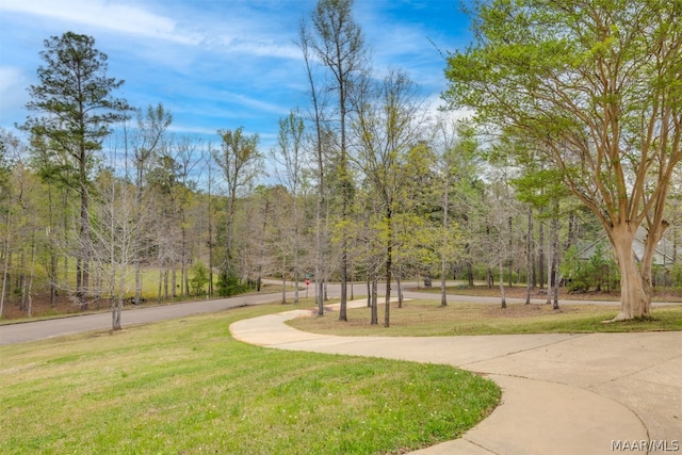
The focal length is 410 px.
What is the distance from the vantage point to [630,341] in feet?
23.6

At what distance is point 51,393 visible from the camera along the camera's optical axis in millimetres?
7250

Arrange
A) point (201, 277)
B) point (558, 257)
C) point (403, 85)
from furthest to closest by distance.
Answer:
point (201, 277) > point (558, 257) > point (403, 85)

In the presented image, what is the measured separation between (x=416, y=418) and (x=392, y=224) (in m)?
9.52

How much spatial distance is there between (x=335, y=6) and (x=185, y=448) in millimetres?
15435

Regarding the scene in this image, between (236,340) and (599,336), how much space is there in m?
8.73

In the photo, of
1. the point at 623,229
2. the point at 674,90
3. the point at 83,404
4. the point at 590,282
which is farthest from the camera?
the point at 590,282

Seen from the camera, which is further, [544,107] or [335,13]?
[335,13]

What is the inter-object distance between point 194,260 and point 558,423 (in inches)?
1655

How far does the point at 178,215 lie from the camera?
3253cm

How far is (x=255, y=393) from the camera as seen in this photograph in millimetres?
5250

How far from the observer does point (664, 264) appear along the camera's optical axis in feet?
82.0

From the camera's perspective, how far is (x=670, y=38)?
27.9ft

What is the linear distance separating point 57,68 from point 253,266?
17.6 m

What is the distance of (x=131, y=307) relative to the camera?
2542 centimetres

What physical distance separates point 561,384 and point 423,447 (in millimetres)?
2463

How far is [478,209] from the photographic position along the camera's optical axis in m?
23.4

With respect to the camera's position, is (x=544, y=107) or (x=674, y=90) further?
(x=544, y=107)

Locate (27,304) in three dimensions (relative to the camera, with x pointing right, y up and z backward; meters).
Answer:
(-21.99, -5.38, -28.58)

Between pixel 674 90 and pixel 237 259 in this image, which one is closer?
pixel 674 90

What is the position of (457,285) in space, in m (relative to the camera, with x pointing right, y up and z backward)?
(10.98, -5.41, -38.38)

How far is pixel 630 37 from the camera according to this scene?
827 cm

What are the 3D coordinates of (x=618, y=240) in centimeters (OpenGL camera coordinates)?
(671, -31, -986)
